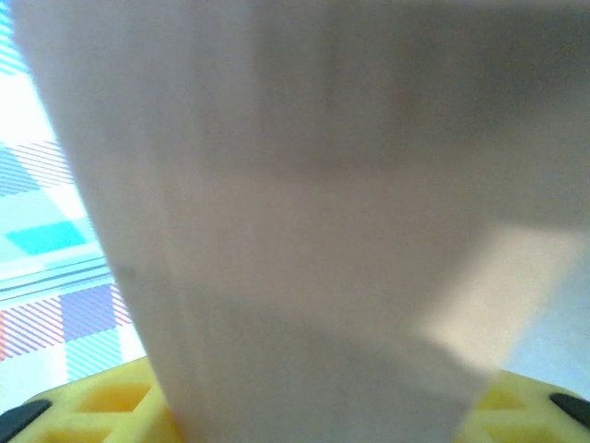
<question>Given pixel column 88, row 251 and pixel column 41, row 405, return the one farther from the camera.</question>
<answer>Of the pair pixel column 88, row 251 and pixel column 41, row 405, the one farther out is pixel column 88, row 251.</answer>
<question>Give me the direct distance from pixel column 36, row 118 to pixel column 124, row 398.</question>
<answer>As the crow flies, pixel column 36, row 118 to pixel column 124, row 398 is 15.5 inches.</answer>
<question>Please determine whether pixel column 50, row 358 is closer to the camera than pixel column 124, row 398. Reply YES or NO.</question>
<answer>NO</answer>
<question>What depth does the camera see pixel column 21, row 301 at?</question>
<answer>The camera sees pixel column 21, row 301 at a depth of 25.2 inches.</answer>
